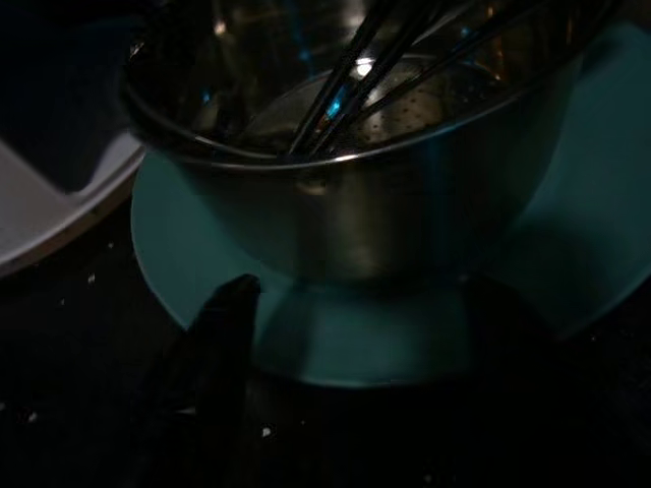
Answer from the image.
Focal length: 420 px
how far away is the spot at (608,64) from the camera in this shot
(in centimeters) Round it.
15

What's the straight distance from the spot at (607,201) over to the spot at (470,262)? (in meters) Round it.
0.04

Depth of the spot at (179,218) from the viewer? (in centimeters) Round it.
18

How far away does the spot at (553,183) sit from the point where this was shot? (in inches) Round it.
5

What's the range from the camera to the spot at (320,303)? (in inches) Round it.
5

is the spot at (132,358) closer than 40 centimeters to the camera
Yes

